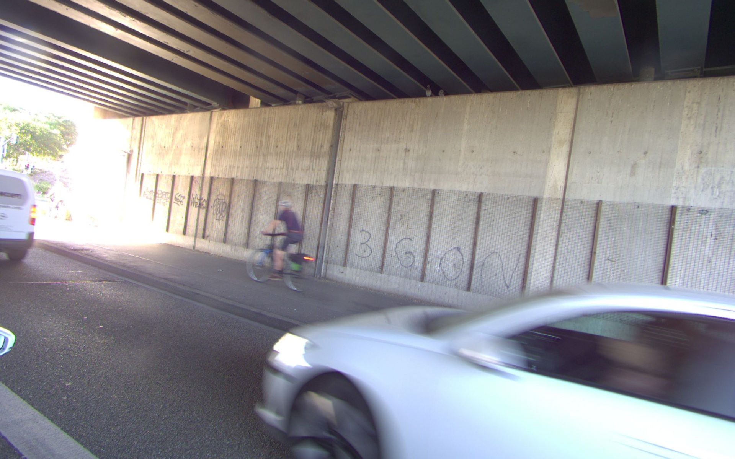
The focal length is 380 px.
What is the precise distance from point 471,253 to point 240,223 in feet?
23.6

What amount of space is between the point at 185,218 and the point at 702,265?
1368 cm

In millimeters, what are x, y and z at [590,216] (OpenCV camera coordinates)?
(4003, -401, 6828)

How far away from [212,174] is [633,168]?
11.4 m

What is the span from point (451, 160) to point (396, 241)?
6.99 feet

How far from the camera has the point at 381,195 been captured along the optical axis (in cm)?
911

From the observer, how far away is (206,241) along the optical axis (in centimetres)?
1245

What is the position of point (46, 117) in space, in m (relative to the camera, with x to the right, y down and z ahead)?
(-57.80, -21.05, 67.56)

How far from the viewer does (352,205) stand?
31.1 feet

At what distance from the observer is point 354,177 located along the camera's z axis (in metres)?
9.52

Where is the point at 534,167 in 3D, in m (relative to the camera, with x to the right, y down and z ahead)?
(3.24, -1.35, 7.37)

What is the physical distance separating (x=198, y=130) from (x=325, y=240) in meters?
6.70

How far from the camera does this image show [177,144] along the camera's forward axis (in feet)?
44.7

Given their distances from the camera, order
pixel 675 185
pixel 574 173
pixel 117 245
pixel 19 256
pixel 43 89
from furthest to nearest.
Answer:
pixel 43 89 → pixel 117 245 → pixel 19 256 → pixel 574 173 → pixel 675 185

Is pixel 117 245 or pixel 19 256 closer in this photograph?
pixel 19 256

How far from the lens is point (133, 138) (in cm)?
1522

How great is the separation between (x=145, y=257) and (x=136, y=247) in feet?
7.56

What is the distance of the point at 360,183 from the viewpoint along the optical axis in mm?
9428

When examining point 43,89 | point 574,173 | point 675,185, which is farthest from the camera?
point 43,89

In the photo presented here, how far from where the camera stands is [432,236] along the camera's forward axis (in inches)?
329

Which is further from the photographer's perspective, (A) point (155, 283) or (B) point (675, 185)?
(A) point (155, 283)

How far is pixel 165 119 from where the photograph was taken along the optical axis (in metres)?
14.1
